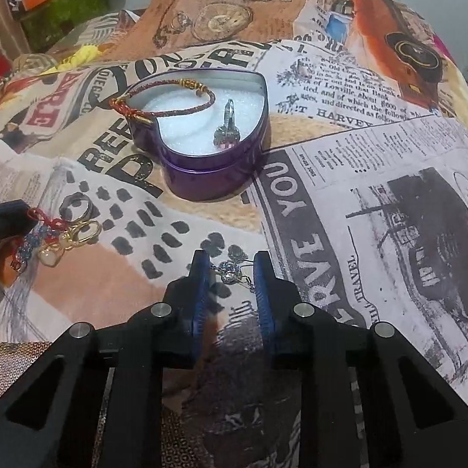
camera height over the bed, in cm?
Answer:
About 12.2 centimeters
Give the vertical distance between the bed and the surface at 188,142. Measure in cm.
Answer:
About 3.0 centimeters
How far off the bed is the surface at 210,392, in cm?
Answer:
About 2.0 centimeters
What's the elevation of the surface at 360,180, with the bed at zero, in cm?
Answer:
About 0.0 centimeters
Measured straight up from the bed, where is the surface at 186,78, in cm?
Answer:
About 3.3 centimeters
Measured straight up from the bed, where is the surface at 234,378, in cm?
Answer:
About 1.8 centimeters
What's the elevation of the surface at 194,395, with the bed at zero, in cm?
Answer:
About 2.0 centimeters
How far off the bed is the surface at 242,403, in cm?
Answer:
About 2.1 centimeters
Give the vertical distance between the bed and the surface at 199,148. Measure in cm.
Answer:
About 2.8 centimeters
